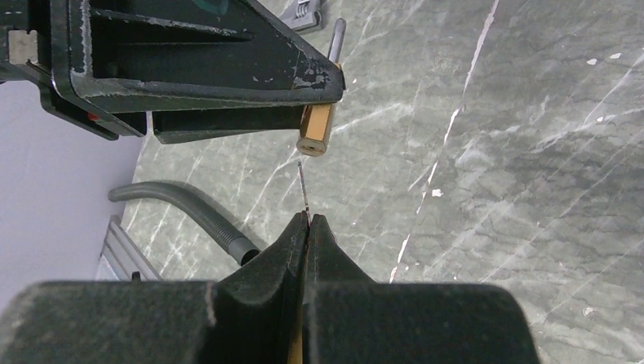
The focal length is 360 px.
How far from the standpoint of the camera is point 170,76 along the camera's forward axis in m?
0.116

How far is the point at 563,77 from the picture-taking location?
0.214m

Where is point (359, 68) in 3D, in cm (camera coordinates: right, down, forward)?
(3.4, -10.2, 31.6)

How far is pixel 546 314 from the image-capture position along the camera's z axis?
0.207 metres

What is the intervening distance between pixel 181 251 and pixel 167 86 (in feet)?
1.366

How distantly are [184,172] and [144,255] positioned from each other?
0.159 m

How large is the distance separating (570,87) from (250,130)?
0.193m

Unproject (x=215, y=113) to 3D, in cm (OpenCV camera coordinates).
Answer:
(-4.7, -3.0, 15.6)

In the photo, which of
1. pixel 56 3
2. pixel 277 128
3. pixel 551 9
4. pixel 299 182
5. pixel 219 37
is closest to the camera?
pixel 56 3

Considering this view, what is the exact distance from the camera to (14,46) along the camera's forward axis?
0.091m

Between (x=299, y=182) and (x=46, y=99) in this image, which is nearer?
(x=46, y=99)

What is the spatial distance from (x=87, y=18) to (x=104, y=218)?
2.082ft

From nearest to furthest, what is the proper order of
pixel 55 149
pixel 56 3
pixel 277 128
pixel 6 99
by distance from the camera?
pixel 56 3
pixel 277 128
pixel 6 99
pixel 55 149

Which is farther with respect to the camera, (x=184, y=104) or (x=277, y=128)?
(x=277, y=128)

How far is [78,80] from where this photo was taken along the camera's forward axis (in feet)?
0.317

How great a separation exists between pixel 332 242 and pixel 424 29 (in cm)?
23.4

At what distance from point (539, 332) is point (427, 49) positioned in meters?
0.210

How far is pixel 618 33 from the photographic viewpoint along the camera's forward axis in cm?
19.9

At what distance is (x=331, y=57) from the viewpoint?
139 millimetres

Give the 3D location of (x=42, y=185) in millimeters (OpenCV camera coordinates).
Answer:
(-435, 6, 547)

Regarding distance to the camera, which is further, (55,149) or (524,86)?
(55,149)

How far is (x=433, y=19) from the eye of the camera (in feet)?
0.903

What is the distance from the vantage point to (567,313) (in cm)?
20.1
